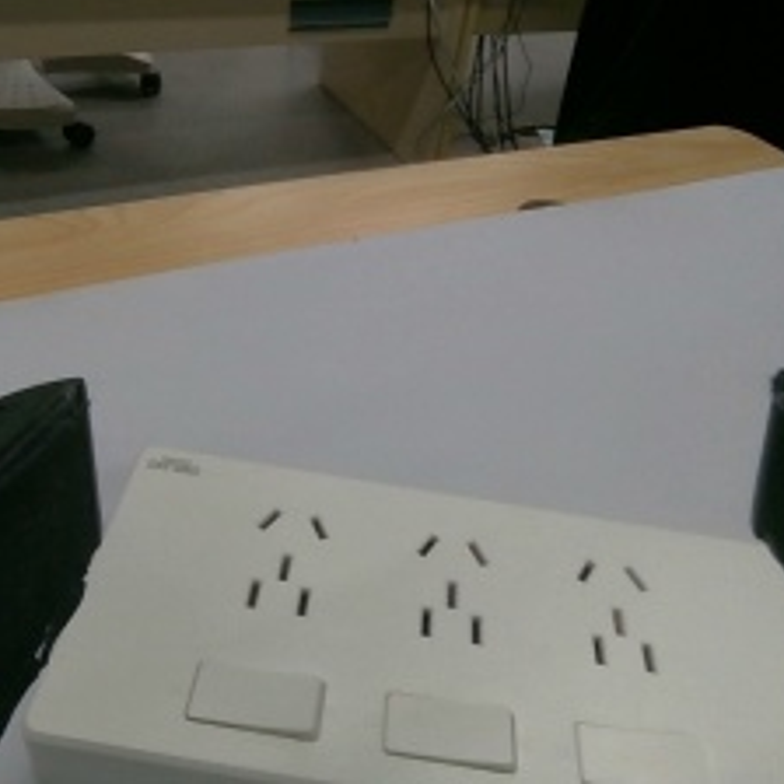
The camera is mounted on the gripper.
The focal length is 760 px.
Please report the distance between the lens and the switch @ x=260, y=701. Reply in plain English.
Estimated at 17.2 cm.
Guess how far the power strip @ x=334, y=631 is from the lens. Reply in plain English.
That's 18.8 cm.
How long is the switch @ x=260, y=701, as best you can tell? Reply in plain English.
Looks like 3.0 cm.
